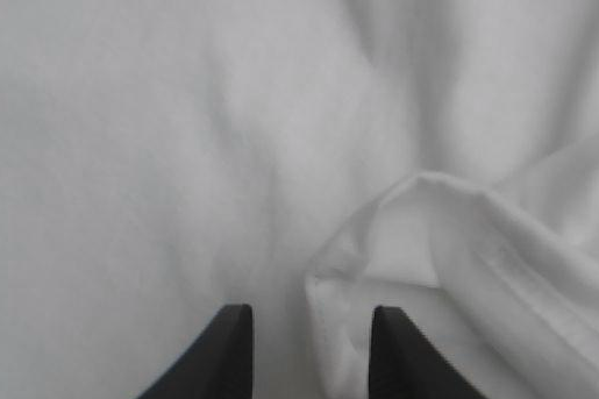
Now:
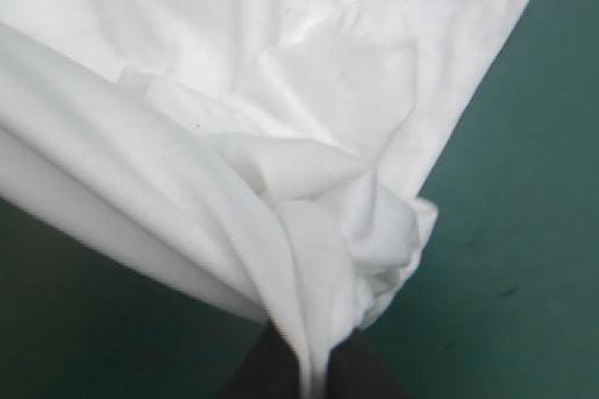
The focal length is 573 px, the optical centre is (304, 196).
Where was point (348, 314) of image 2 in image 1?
moved
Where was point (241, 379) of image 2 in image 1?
on the gripper
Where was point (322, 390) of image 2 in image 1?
on the gripper
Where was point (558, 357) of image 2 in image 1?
out of view
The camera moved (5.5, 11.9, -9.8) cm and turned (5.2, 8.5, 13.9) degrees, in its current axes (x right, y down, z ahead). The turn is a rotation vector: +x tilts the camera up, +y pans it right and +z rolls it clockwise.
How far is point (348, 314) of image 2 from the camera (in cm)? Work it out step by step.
Match in image 1: it moved, so can't triangulate
Estimated depth ~ 11.1 cm
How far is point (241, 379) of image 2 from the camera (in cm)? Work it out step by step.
Match in image 1: it moves with the camera, so can't triangulate
Estimated depth ~ 8.8 cm
